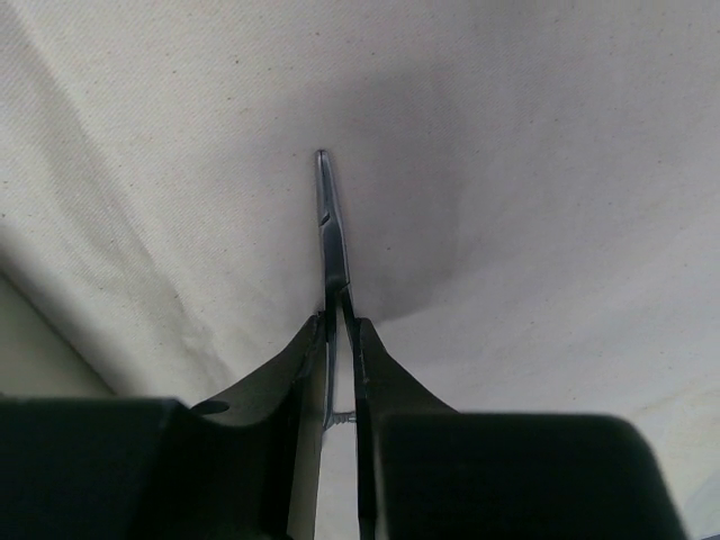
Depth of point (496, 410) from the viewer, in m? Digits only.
0.194

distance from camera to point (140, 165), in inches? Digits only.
4.4

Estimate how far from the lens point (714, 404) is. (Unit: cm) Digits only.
21.9

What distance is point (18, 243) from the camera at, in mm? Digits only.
116

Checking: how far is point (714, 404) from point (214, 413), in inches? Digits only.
10.1

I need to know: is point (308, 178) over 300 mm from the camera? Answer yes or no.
no

